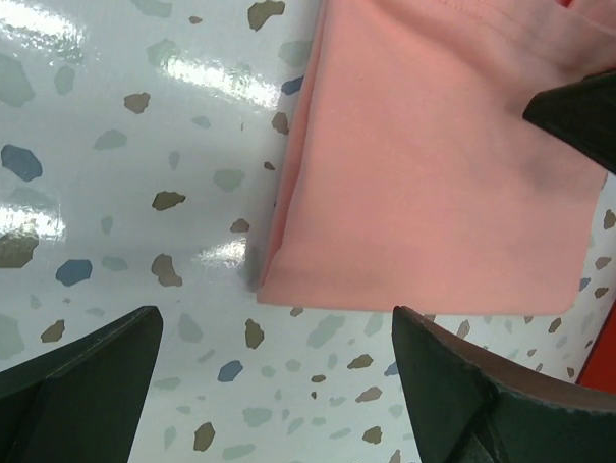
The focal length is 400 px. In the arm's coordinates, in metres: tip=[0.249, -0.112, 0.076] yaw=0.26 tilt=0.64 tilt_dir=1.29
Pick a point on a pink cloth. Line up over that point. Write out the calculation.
Pink cloth: pixel (425, 199)
Going straight down, the gripper lands at: (233, 257)
Error right in the image ~ 0.107 m
Error up in the image ~ 0.028 m
Image right, in the arm's axes = (cos(yaw), sin(yaw)) = (cos(0.26), sin(0.26)) = (0.966, 0.257)
Image up, in the arm's axes = (-sin(yaw), cos(yaw)) = (-0.257, 0.966)
Move = error right * image right + error up * image up = 0.107 * (0.966, 0.257) + 0.028 * (-0.257, 0.966) = (0.096, 0.055) m
New position = tip + move = (0.249, -0.112) + (0.096, 0.055) = (0.345, -0.057) m
Length of the move = sqrt(0.096**2 + 0.055**2) = 0.111 m
Already lined up (within 0.02 m)? 0.111 >= 0.02, so no
